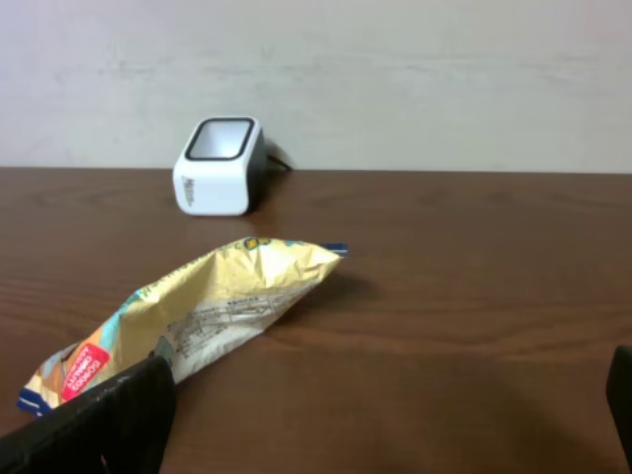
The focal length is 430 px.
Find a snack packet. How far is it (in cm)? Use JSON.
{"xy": [188, 317], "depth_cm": 28.0}
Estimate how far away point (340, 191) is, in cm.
55.7
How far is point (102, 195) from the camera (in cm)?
56.9
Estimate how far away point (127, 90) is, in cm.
58.8
